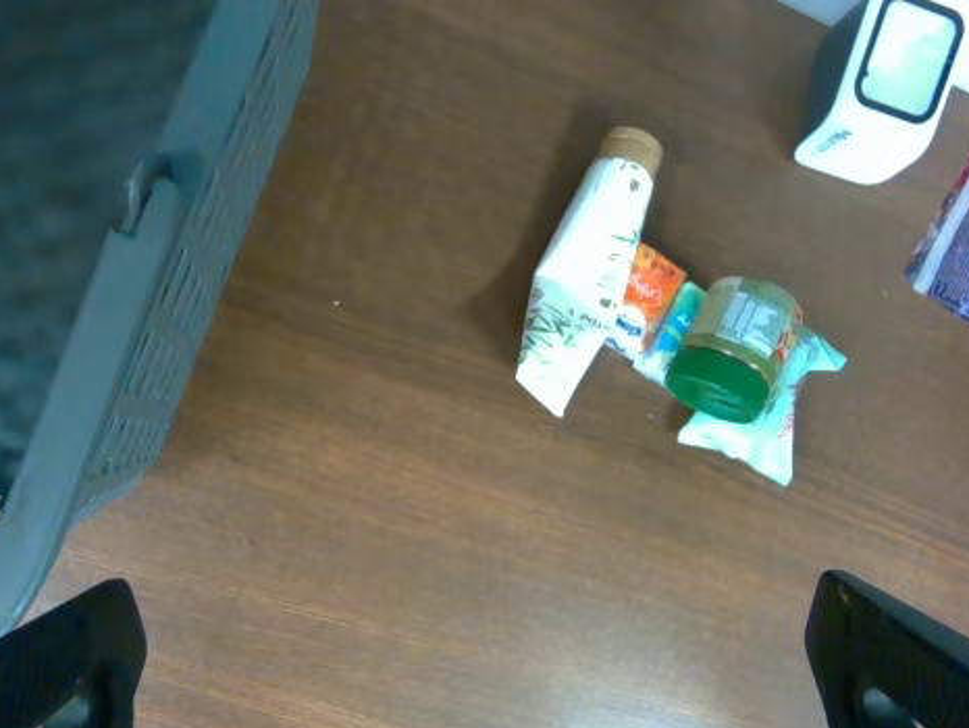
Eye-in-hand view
**Is the jar positioned to the left or right of the gripper in this frame?**
right

**How much more must the gripper move forward for its fingers to be level with the jar in cm?**
approx. 32.8 centimeters

